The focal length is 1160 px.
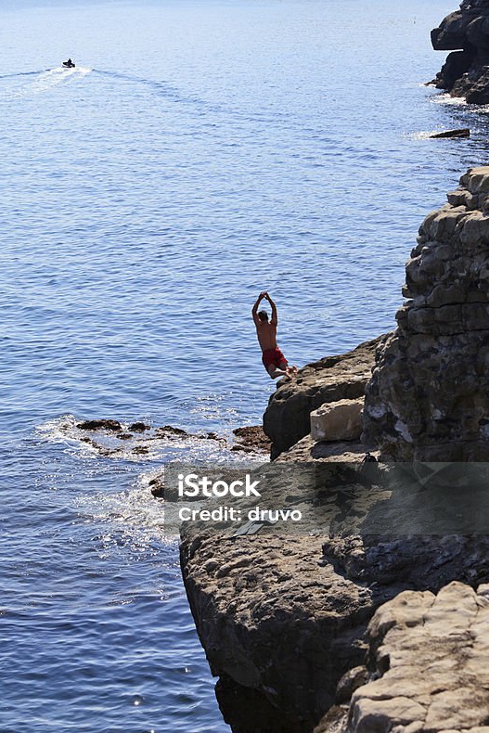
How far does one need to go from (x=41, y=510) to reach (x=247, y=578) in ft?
32.1

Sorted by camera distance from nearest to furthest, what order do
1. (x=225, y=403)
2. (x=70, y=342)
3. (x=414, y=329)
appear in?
1. (x=414, y=329)
2. (x=225, y=403)
3. (x=70, y=342)

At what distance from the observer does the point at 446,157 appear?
2968 inches

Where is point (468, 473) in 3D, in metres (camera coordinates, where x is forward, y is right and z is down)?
(19.00, 3.64, 1.74)

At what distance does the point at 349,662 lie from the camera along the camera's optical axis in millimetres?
16638

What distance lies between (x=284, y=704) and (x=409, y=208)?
46.2m

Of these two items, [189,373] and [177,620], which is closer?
[177,620]

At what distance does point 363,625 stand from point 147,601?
281 inches

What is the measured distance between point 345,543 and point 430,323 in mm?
3794

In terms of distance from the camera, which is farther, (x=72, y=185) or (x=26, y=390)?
(x=72, y=185)

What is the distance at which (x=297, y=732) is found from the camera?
17817 millimetres

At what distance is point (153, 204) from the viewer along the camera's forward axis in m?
66.9

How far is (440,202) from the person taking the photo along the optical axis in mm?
60079

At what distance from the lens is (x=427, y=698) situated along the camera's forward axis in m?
11.8

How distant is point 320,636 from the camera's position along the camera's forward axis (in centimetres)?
1699

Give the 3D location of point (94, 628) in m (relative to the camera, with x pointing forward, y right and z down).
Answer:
(22.15, -2.85, 4.98)

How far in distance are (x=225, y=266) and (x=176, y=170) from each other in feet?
95.3

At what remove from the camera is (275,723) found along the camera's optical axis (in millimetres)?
18581

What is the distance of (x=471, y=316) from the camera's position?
18.8 m

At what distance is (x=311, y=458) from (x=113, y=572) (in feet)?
16.5

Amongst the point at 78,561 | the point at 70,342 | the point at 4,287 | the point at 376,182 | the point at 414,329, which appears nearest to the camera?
the point at 414,329

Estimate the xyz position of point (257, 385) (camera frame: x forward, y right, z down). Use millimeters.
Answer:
(34905, 389, 569)

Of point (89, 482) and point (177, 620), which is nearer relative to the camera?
point (177, 620)
